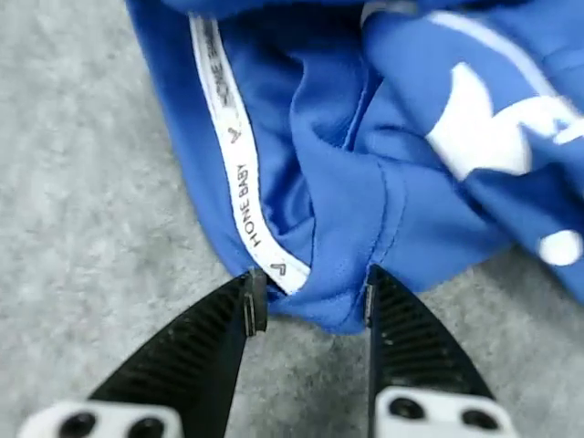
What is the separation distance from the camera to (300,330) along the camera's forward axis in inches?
4.61

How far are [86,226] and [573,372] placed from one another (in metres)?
0.141

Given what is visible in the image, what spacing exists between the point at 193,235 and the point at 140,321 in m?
0.027

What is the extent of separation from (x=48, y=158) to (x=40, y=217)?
0.017m

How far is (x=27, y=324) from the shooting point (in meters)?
0.117

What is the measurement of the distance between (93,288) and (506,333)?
0.381ft

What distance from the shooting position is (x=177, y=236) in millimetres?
117

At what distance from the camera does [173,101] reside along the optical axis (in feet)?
0.361

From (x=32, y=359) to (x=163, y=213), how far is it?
2.17 inches

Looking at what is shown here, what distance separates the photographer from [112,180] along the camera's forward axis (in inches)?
4.59

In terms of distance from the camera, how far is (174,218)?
0.117 metres

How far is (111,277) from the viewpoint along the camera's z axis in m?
0.117

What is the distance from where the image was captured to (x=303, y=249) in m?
0.111

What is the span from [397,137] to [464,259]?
0.121 feet

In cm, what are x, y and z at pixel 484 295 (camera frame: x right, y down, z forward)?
(5.7, 2.3, 11.6)

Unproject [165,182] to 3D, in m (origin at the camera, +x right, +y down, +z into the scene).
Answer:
(-0.033, -0.009, 0.117)

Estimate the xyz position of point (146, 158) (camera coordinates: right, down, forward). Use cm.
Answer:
(-3.8, -1.6, 11.6)

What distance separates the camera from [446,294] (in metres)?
0.116
